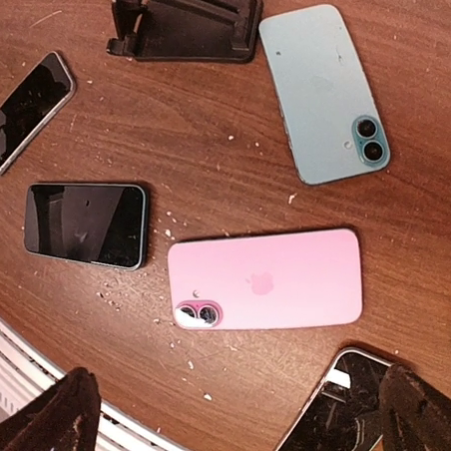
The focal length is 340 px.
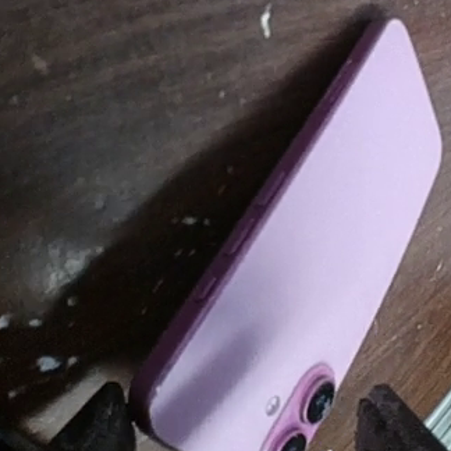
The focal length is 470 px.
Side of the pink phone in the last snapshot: right.
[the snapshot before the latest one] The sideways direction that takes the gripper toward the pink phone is right.
